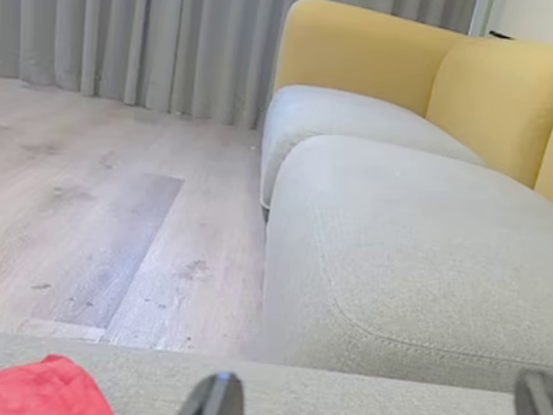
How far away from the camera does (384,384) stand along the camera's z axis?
411 millimetres

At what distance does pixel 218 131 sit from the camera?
10.930ft

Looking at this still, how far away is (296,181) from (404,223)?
15.53 inches

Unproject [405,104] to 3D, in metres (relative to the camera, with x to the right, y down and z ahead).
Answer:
(0.504, -0.392, 2.760)

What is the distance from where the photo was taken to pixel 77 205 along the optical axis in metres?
1.90

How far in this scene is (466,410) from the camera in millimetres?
388

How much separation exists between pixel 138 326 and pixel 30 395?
0.97 metres

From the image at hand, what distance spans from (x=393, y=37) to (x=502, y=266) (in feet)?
6.90

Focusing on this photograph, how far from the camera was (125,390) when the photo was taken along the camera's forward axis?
35.9cm

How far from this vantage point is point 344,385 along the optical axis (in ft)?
1.31

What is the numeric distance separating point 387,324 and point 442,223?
1.016ft

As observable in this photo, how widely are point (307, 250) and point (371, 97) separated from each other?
1.99 meters

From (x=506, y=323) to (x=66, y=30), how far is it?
3.27 meters

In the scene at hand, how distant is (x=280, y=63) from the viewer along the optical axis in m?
2.87

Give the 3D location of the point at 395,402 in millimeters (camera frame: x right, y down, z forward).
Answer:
(68, 111, 383)

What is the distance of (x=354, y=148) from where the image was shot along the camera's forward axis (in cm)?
142.2

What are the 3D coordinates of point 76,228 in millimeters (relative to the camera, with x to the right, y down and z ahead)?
(-464, 56, 1728)

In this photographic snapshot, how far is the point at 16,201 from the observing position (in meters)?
1.83
